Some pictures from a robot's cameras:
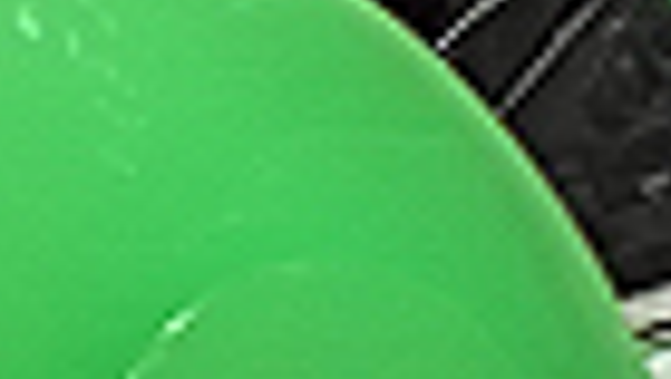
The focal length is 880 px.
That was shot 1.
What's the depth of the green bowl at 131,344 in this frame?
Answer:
Around 8.2 inches.
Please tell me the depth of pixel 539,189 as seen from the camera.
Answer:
Around 4.7 inches.
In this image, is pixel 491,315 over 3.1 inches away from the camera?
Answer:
Yes.
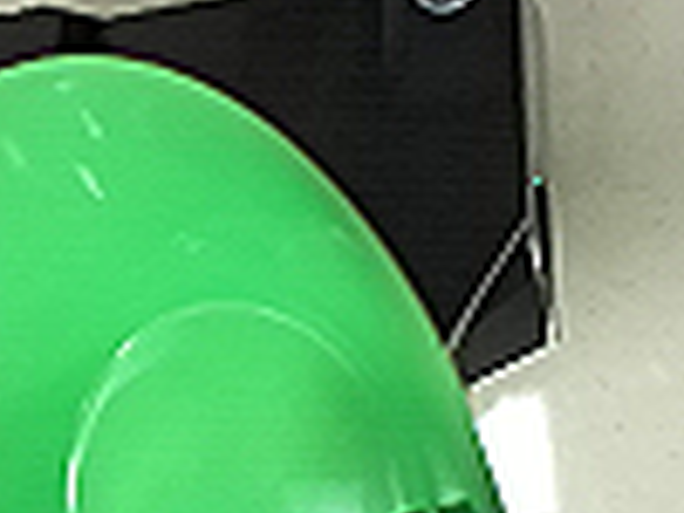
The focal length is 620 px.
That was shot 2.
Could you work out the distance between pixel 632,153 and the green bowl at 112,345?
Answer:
Around 25.9 inches.
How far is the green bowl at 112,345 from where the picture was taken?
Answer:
Around 7.8 inches.
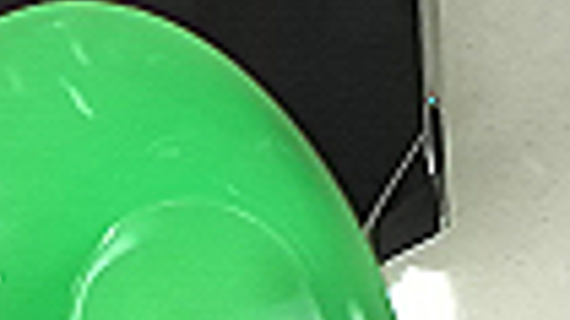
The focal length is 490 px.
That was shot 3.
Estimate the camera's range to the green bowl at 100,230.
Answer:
Around 7.8 inches.
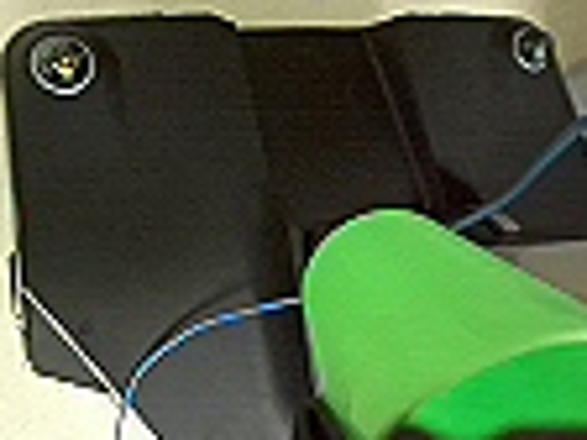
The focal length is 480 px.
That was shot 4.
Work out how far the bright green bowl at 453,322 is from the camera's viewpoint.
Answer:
Around 4.6 inches.
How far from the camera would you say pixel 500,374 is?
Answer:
Around 6.6 inches.
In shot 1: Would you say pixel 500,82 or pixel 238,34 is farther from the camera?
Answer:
Pixel 500,82.
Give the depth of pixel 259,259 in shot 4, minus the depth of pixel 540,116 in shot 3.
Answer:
-10.6 inches.
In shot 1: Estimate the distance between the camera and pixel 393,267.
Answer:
Around 6.7 inches.
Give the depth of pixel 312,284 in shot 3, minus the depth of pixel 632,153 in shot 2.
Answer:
-21.0 inches.
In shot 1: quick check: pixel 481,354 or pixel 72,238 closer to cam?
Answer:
Pixel 481,354.
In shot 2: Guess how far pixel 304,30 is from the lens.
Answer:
Around 19.6 inches.
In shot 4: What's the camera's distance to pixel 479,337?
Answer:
Around 4.3 inches.
